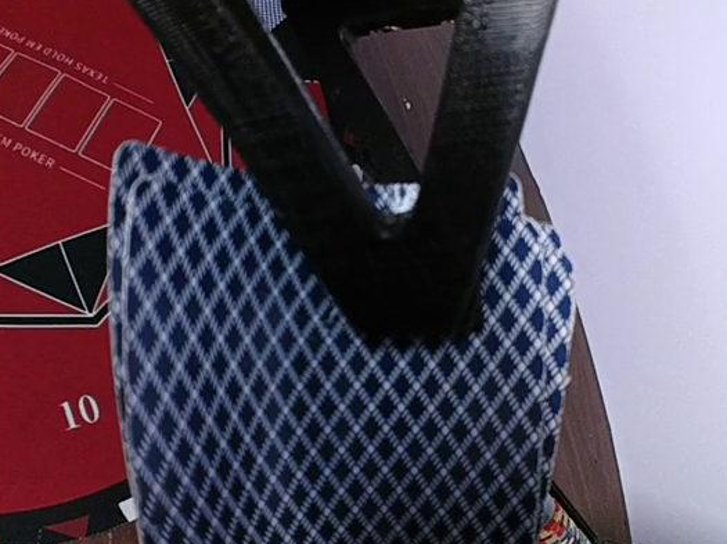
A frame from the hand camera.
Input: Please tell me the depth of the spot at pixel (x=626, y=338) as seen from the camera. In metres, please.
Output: 0.451 metres
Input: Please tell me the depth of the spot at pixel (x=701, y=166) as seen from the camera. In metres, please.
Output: 0.370 metres
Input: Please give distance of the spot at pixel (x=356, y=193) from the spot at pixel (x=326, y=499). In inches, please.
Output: 1.5 inches
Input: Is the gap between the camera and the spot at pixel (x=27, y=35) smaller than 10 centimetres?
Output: no
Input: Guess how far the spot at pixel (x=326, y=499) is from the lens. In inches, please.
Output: 2.2 inches
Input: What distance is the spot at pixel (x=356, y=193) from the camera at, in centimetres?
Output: 5.7 centimetres
